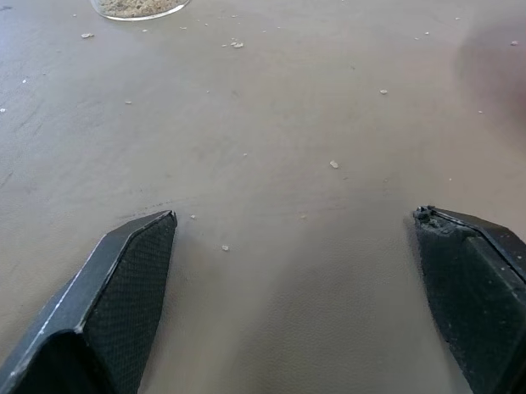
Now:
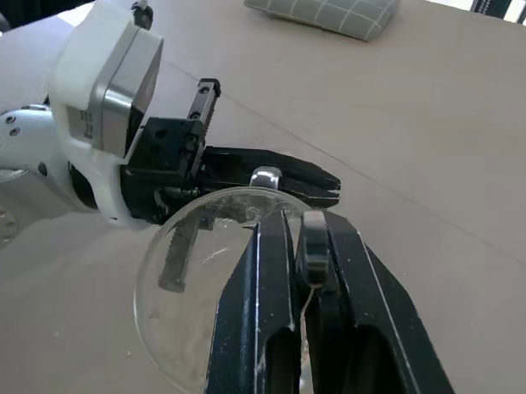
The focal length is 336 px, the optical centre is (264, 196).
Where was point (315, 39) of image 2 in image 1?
out of view
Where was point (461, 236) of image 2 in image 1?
out of view
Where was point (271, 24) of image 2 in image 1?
out of view
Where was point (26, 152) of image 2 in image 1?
out of view
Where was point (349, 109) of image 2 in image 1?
out of view
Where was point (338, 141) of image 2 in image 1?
out of view
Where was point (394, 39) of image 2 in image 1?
out of view
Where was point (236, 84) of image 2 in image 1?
out of view
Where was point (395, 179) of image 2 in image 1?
out of view
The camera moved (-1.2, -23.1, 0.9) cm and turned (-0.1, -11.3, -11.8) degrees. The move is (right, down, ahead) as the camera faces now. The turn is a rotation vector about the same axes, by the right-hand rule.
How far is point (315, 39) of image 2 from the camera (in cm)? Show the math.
Same point in image 1: out of view, so can't triangulate
Depth ≈ 47.1 cm
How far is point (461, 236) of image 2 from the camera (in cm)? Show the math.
Same point in image 1: out of view, so can't triangulate
Depth ≈ 25.6 cm
